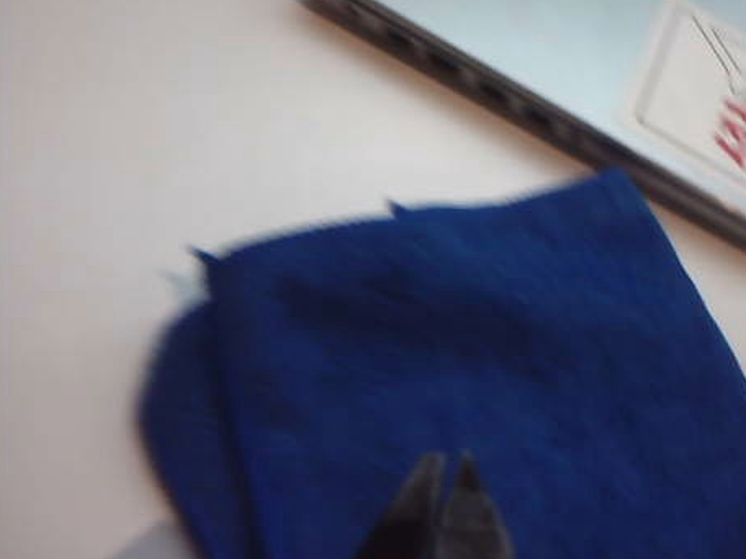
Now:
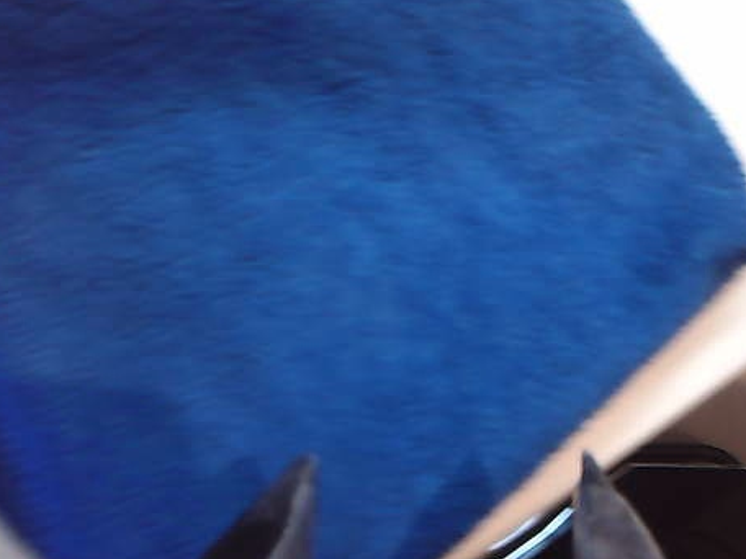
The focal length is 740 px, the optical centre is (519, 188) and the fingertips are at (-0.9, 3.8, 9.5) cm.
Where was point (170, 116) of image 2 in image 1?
[437, 376]
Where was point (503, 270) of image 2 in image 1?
[620, 533]
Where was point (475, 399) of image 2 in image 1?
out of view
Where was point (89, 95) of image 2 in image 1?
[396, 353]
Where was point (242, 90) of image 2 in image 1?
[486, 367]
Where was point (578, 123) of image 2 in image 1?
[689, 435]
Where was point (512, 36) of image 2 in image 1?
[657, 365]
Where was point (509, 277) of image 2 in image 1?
[624, 539]
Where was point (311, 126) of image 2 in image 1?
[520, 401]
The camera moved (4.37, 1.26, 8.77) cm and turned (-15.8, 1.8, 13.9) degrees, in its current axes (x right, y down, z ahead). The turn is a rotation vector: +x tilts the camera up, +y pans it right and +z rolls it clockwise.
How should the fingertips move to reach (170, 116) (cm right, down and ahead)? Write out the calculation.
In image 1: (437, 376)
Lens distortion: small
With the camera's turn undone = (437, 376) rotated by (15.8, -1.8, -13.9) degrees = (439, 187)
Parallax in x = 439 - 170 = 269 px
Pixels from centre = 439 - 519 = -80 px
Depth = (focal length × move right - pixels from centre × move ahead) / parallax = (740 × 4.37 - (-80) × 8.77) / 269 = (3233.8 - (-701.6)) / 269 = 3935.4 / 269 = 14.6 cm
Right of the camera = (x - centre x) × depth / focal length = (170 - 519) × 14.6 / 740 = -6.9 cm
Down from the camera = (y - centre y) × depth / focal length = (116 - 188) × 14.6 / 740 = -1.4 cm
Offset = (right, down, depth) - fingertips = (-6.9, -1.4, 14.6) - (-0.9, 3.8, 9.5) = (-6.0, -5.2, 5.1) cm
Would closing now pinch that exact spot? no
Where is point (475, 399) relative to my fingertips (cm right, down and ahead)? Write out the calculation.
In image 1: out of view, so can't triangulate
Depth ≈ 13.6 cm
Right of the camera = (x - centre x) × depth / focal length = (475 - 519) × 13.6 / 740 = -0.8 cm
Down from the camera = (y - centre y) × depth / focal length = (399 - 188) × 13.6 / 740 = 3.9 cm
Offset = (right, down, depth) - fingertips = (-0.8, 3.9, 13.6) - (-0.9, 3.8, 9.5) = (0.1, 0.1, 4.1) cm
Would closing now pinch that exact spot? no
